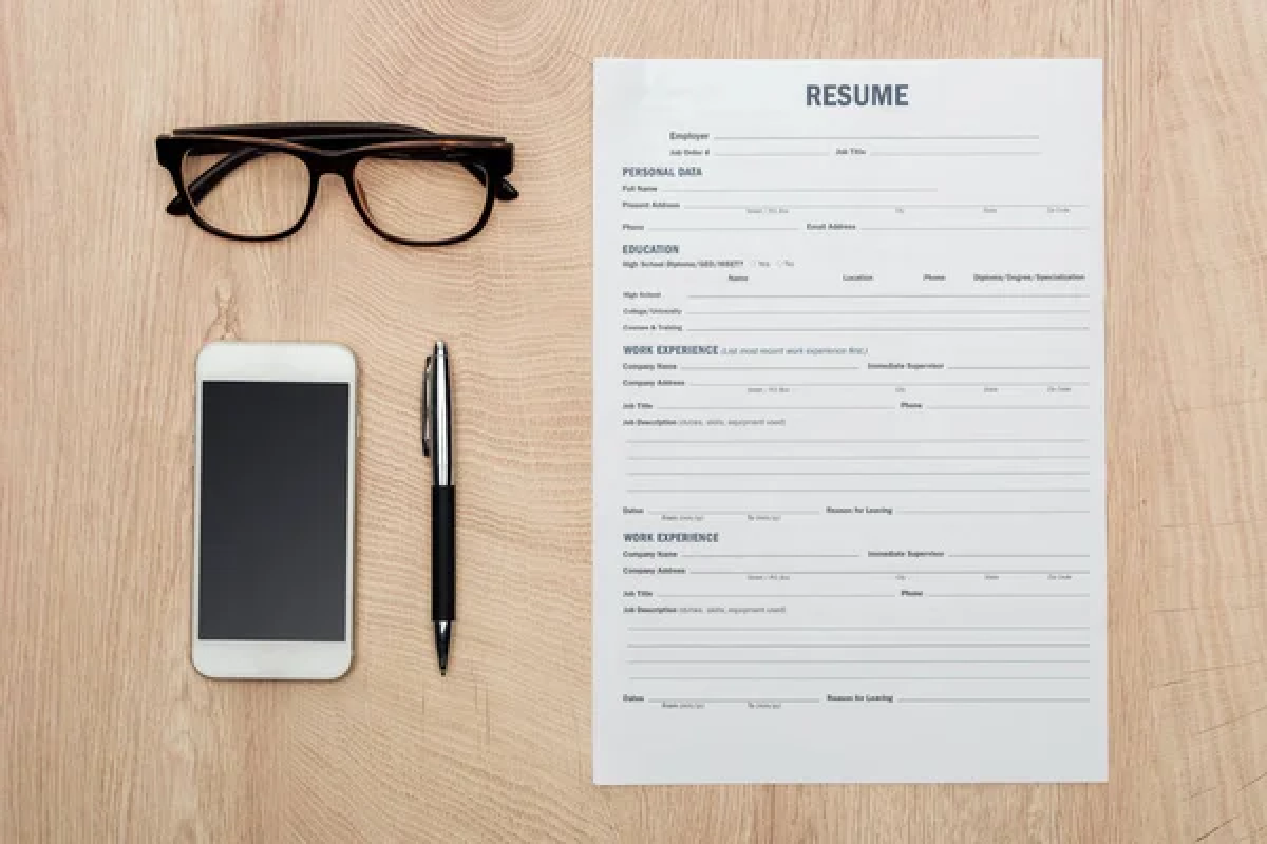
What distance is the ballpoint pen from the camera at? In cm, please.
Relative to the camera, the ballpoint pen sits at a depth of 67.4 cm.
What distance separates the eyeglasses from the camera? In cm, please.
From the look of it, the eyeglasses are 68.5 cm from the camera.
Checking: how far is the smartphone from my camera right now? In cm, please.
The depth of the smartphone is 67.5 cm.
The resume form: less than 30 cm from camera? Reply YES or NO.
NO.
How far from the resume form seen at 847,423 is the eyeglasses seen at 368,165? In cm, please.
The direct distance between the eyeglasses seen at 368,165 and the resume form seen at 847,423 works out to 22.6 cm.
Compute the depth of the black pen grip in camera coordinates. In cm, please.
The black pen grip lies at roughly 67.2 cm from the camera.
